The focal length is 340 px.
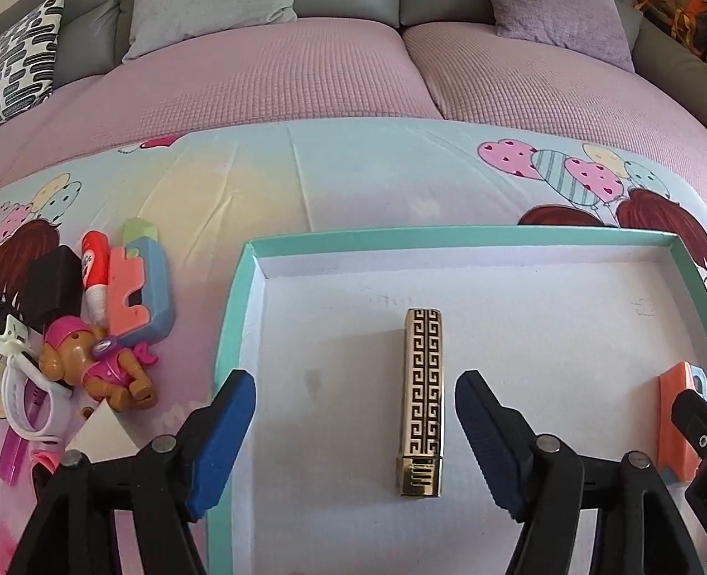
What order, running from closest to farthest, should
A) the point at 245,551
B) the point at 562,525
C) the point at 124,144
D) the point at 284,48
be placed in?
the point at 562,525 < the point at 245,551 < the point at 124,144 < the point at 284,48

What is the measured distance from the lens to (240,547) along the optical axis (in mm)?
106

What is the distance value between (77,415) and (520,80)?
0.573 metres

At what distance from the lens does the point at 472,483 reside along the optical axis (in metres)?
0.125

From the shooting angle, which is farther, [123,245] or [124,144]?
[124,144]

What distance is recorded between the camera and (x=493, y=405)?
0.087m

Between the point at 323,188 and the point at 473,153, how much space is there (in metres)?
0.127

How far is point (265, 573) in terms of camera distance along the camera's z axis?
105 millimetres

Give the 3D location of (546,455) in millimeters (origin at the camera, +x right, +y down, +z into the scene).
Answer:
(46, 40, 65)

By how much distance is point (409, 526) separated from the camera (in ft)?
0.383

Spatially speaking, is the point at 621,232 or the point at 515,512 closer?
the point at 515,512

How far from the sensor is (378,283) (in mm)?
182

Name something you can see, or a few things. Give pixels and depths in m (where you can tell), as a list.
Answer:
- black block (50, 283)
- teal-rimmed white tray (237, 305): 0.150 m

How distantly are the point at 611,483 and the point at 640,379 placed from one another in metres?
0.134

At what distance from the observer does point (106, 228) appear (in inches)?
8.50

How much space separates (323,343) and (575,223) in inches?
7.65

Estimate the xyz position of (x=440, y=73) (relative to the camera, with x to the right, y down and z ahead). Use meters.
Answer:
(0.129, -0.318, 0.426)

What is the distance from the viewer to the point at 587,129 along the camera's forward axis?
321mm
